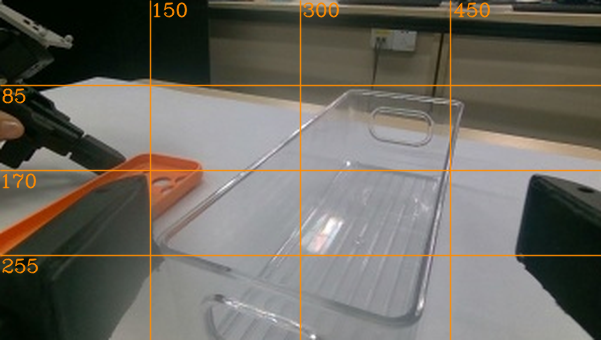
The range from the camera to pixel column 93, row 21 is 1.4 m.
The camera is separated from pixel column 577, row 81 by 1.3 m.
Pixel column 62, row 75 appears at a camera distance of 1.3 m.
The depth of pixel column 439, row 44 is 1.4 m.
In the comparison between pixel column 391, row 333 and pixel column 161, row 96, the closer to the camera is pixel column 391, row 333.
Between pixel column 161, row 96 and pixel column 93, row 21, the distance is 1.1 m.
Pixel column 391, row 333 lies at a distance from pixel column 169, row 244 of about 0.1 m.
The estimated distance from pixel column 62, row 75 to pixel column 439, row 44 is 1.4 m.
